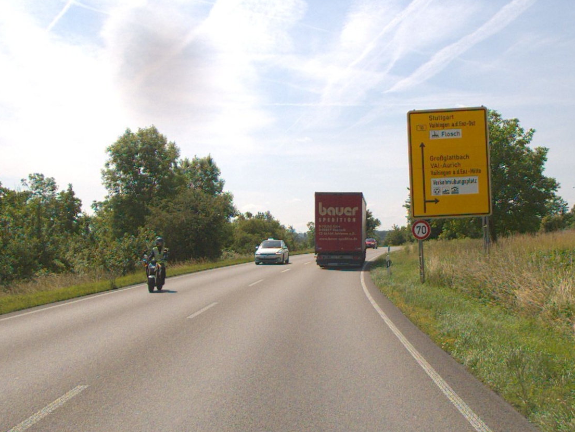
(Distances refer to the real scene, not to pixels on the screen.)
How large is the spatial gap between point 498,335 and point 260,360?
141 inches

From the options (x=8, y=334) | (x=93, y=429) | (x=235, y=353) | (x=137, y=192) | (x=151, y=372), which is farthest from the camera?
(x=137, y=192)

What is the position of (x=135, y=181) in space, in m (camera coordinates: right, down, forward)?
(-12.46, -2.69, 69.22)

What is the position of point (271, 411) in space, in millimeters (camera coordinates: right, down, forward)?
(-145, 1672, 7509)

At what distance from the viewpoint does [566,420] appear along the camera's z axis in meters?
6.57

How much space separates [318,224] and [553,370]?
1376 inches

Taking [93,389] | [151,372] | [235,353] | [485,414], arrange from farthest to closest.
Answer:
[235,353]
[151,372]
[93,389]
[485,414]

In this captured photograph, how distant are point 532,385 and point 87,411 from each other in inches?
178

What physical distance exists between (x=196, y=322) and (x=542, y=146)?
48.9 m

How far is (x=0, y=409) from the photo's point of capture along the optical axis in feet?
24.8

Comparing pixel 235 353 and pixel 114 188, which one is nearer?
pixel 235 353

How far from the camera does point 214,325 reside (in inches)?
590

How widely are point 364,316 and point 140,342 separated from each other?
5909 millimetres

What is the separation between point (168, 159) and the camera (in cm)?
6830

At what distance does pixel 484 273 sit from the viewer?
20.2 meters

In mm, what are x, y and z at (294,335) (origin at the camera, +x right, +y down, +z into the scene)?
(115, 1848, 13595)

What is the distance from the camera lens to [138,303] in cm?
2080

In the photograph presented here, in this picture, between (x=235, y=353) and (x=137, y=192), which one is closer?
(x=235, y=353)

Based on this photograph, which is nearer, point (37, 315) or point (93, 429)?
point (93, 429)

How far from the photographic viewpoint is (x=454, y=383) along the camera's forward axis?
29.8 ft

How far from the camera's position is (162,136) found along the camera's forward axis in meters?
71.5

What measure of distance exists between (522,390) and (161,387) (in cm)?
366

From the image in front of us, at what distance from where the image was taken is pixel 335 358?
1090 cm
